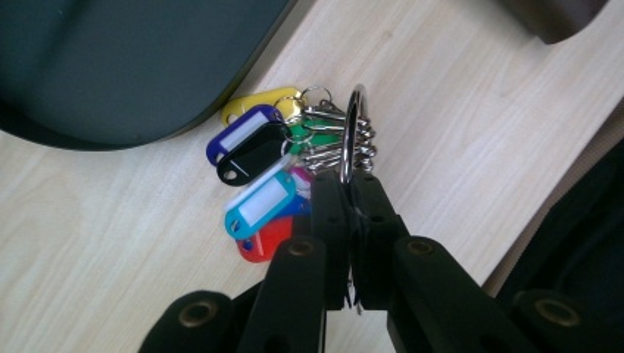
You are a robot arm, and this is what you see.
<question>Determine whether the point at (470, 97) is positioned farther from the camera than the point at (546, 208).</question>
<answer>no</answer>
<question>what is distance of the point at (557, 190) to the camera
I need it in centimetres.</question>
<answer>26.1 cm</answer>
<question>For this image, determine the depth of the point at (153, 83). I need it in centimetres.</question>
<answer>16.8 cm</answer>
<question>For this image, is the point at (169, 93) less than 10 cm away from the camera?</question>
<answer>no</answer>
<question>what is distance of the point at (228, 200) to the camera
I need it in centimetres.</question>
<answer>18.4 cm</answer>
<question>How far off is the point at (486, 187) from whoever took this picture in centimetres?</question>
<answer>20.6 cm</answer>
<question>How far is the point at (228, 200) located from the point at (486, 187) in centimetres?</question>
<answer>16.2 cm</answer>
